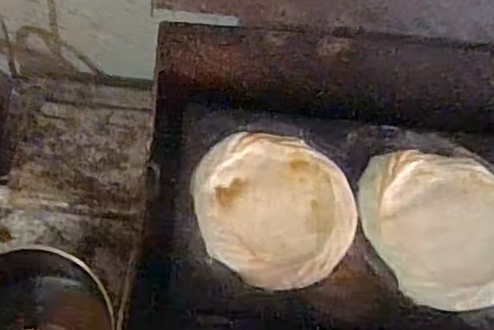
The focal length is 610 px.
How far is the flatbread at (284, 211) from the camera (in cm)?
54.3
